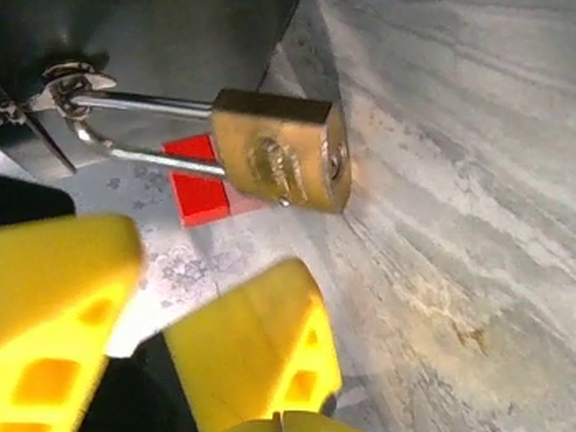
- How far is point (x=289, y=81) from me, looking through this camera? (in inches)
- Estimated at 7 inches.
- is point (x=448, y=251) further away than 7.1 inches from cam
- no
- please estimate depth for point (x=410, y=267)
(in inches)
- It's about 5 inches away.
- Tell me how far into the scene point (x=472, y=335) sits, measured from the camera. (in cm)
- 11 centimeters from the camera.
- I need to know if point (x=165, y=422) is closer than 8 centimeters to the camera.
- no
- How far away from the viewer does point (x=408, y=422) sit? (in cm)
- It's 16 centimeters away.
